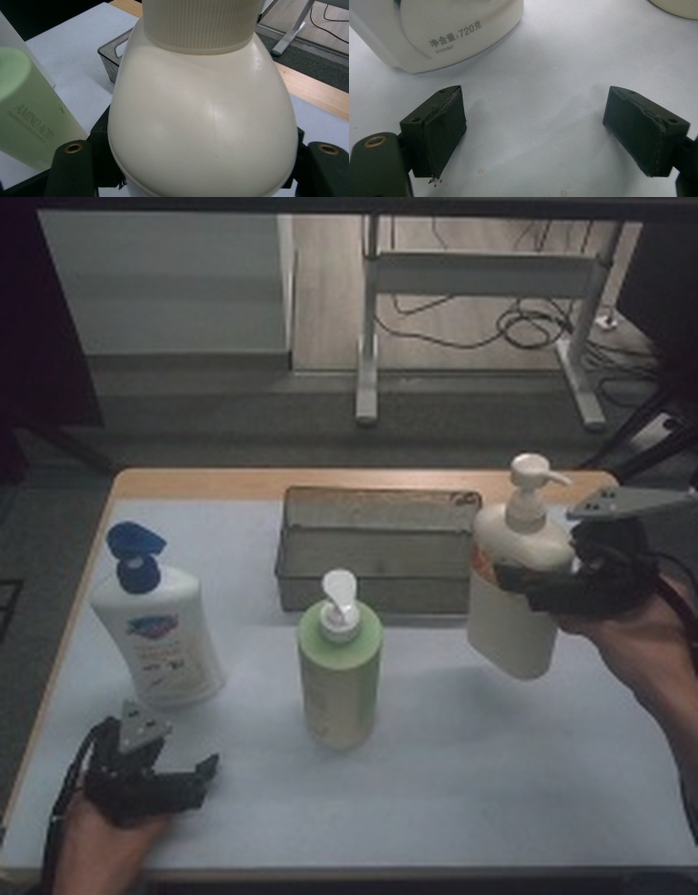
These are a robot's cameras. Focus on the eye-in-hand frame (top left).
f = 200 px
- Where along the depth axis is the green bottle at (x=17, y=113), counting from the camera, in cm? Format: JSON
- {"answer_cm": 16.2}
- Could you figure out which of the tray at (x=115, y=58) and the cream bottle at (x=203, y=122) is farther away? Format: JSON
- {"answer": "tray"}
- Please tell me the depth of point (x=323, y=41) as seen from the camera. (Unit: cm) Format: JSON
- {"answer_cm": 149.1}
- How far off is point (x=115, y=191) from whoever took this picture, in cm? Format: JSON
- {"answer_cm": 27.5}
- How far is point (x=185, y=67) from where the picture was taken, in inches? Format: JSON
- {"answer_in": 2.7}
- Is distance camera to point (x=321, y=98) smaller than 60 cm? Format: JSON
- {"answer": true}
